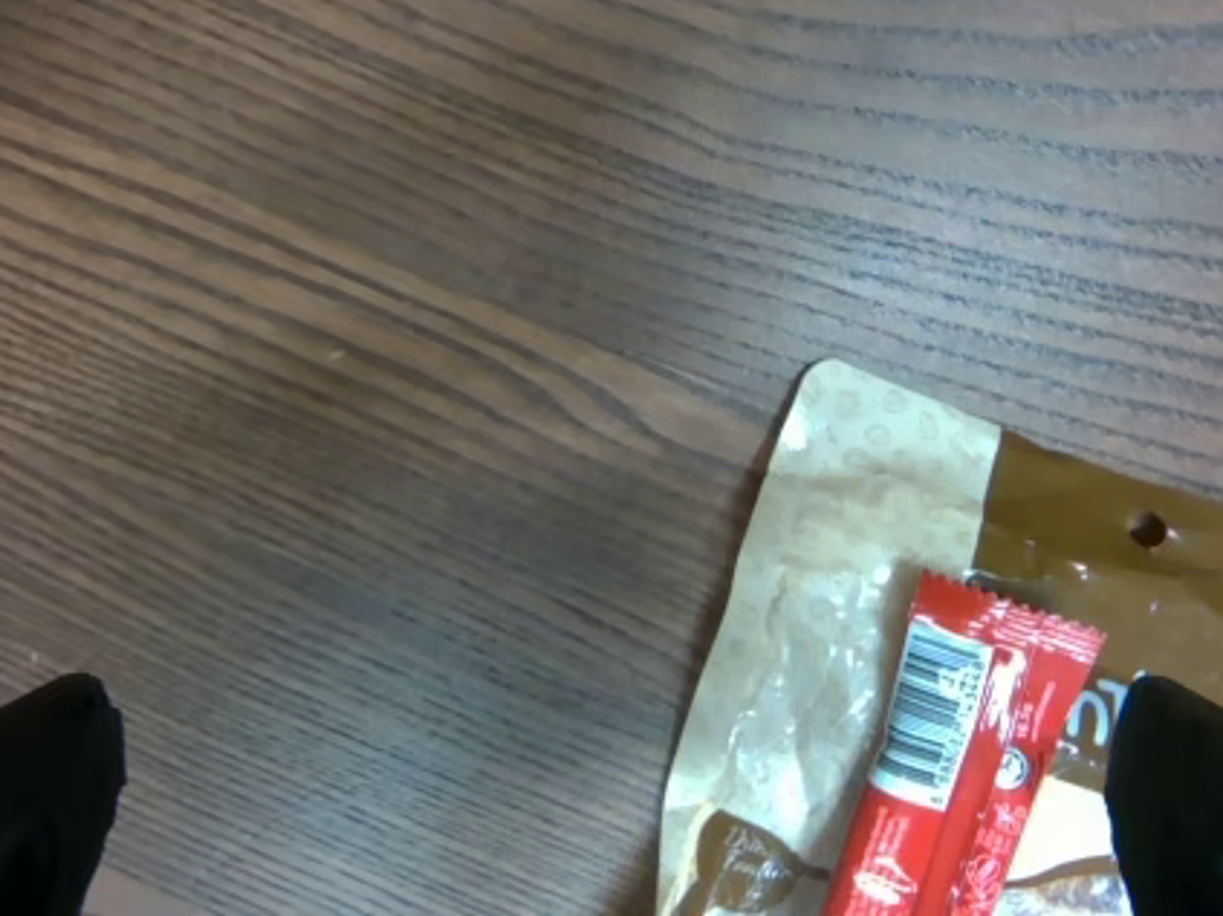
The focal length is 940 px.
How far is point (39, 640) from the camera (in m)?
0.22
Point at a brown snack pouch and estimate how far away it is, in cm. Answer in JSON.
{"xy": [903, 495], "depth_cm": 19.2}
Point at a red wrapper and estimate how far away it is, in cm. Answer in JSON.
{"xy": [993, 657], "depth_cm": 17.2}
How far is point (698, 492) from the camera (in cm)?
20.4
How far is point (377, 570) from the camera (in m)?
0.21
